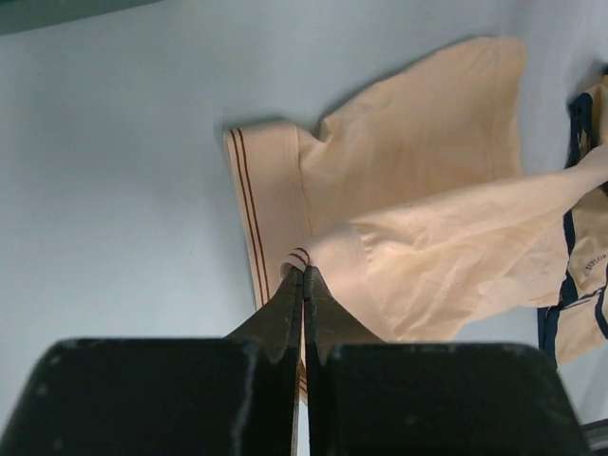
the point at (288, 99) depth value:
0.193 meters
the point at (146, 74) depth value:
0.164 meters
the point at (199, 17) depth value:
0.166 meters
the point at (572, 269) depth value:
0.325 meters
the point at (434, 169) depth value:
0.243 meters
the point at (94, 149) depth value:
0.164 meters
